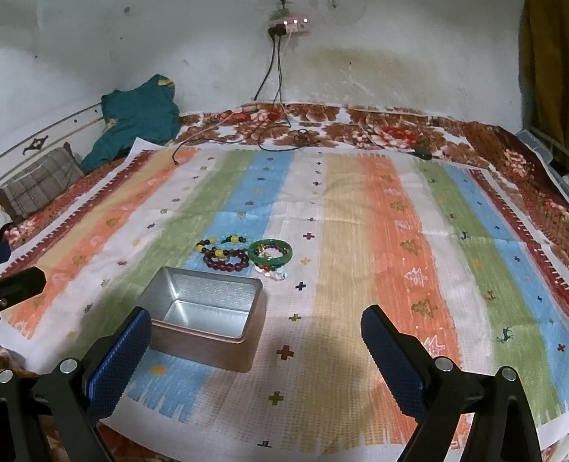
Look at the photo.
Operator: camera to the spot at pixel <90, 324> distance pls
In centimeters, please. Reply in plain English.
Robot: The distance from the camera to the spot at pixel <90, 324> is 30.2 centimeters.
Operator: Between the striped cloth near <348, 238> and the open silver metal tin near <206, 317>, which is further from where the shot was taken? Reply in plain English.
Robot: Between the open silver metal tin near <206, 317> and the striped cloth near <348, 238>, the one lying at greater depth is the striped cloth.
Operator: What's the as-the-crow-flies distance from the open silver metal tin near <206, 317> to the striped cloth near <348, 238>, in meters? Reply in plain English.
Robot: A string stretched from the open silver metal tin near <206, 317> to the striped cloth near <348, 238> would measure 0.277 meters.
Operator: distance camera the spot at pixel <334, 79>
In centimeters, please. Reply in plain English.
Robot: In this image, the depth of the spot at pixel <334, 79> is roughly 98.4 centimeters.
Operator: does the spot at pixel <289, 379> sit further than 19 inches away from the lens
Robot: no
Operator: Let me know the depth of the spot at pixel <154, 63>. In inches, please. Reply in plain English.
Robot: The camera is separated from the spot at pixel <154, 63> by 40.5 inches.
